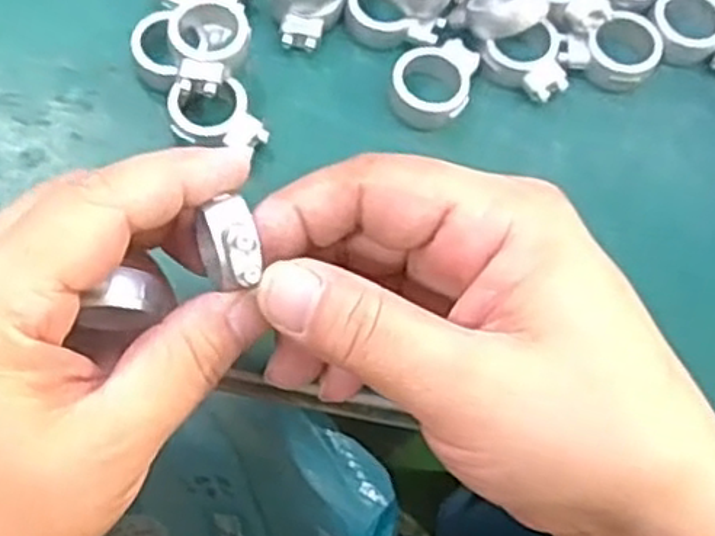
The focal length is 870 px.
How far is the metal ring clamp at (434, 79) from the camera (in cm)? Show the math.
Opposite edges: (390, 84), (472, 84)
Real span ≈ 2.7 cm
Apparent span = 472 − 390 = 82 px
Distance = focal length × real span ÷ apparent span = 870 × 2.7 ÷ 82 = 28.6 cm
